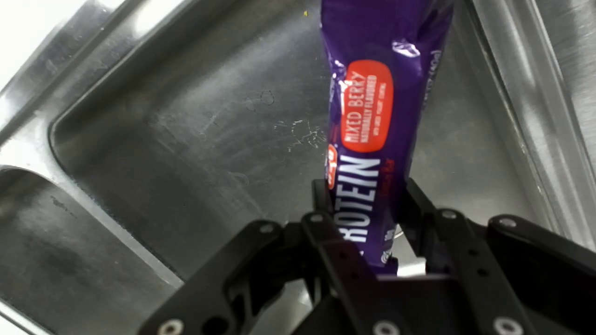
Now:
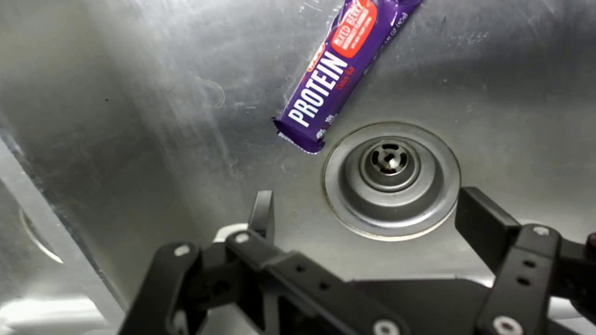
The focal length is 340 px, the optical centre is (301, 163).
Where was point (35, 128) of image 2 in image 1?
[157, 237]
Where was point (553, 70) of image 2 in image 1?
[436, 127]
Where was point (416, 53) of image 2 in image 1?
hidden
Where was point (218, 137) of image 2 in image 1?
[251, 201]
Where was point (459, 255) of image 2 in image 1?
hidden
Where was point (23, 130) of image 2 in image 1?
[153, 241]
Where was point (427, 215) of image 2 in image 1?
hidden
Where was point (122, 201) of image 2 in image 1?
[207, 258]
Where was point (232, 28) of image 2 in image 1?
[240, 143]
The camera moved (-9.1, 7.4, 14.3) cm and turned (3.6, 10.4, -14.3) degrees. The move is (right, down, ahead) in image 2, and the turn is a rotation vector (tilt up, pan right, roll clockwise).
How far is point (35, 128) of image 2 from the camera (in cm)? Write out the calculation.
In image 1: (157, 237)
Lens distortion: small
With the camera's turn undone = (157, 237) rotated by (-3.6, -10.4, 14.3) degrees = (56, 218)
Shift in y = 218 − 128 = 90 px
Pixels from centre = 218 − 163 = 55 px
Depth = (focal length × move down − pixels from centre × move ahead) ÷ shift = (340 × 7.4 − 55 × 14.3) ÷ 90 = (2516 − 786.5) ÷ 90 = 1729.5 ÷ 90 = 19.2 cm
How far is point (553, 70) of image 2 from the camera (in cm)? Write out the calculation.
In image 1: (436, 127)
Lens distortion: small
With the camera's turn undone = (436, 127) rotated by (-3.6, -10.4, 14.3) degrees = (371, 175)
Shift in x = 371 − 553 = -182 px
Pixels from centre = 371 − 301 = 70 px
Depth = (focal length × move right − pixels from centre × move ahead) ÷ shift = (340 × (-9.1) − 70 × 14.3) ÷ (-182) = (-3094 − 1001) ÷ (-182) = -4095 ÷ (-182) = 22.5 cm
